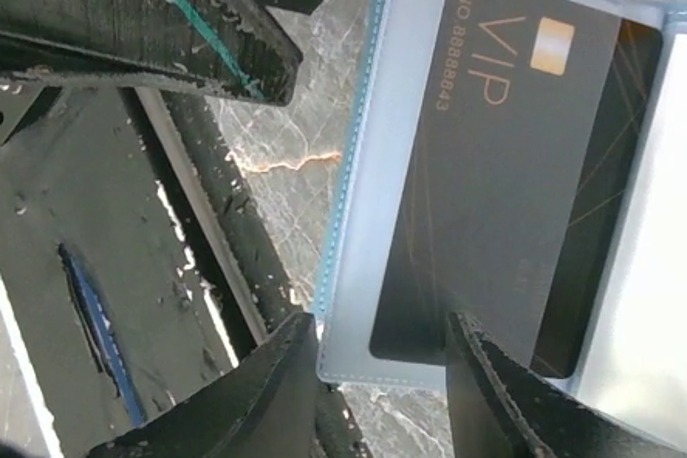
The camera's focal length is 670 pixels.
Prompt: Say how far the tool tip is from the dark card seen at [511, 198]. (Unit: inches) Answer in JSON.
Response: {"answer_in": 1.6}

